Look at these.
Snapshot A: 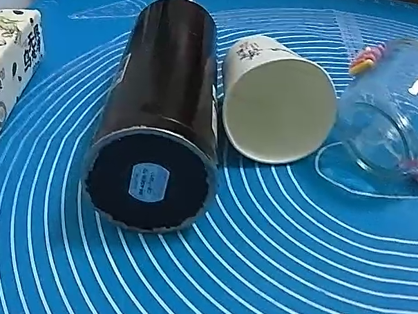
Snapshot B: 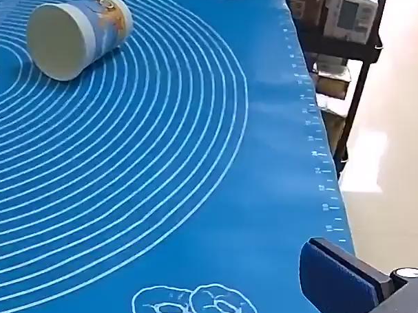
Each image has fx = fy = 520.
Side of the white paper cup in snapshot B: left.
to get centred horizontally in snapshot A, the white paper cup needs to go left.
